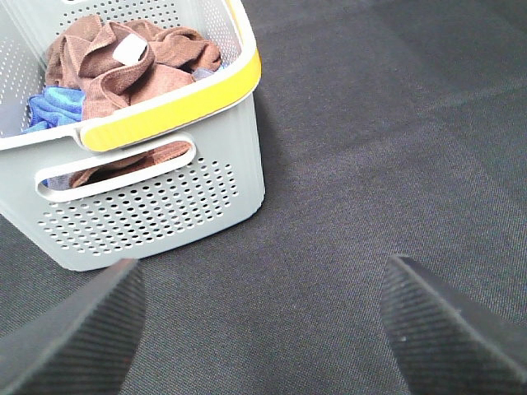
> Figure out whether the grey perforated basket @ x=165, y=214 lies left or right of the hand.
That's left.
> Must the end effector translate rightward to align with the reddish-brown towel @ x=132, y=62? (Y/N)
N
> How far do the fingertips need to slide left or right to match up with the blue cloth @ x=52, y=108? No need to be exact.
9 inches left, roughly.
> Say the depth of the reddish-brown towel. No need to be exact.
Somewhere near 18 inches.
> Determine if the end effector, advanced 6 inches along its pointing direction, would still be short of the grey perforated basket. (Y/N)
Y
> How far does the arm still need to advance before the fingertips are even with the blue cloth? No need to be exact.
About 15 inches, forward only.
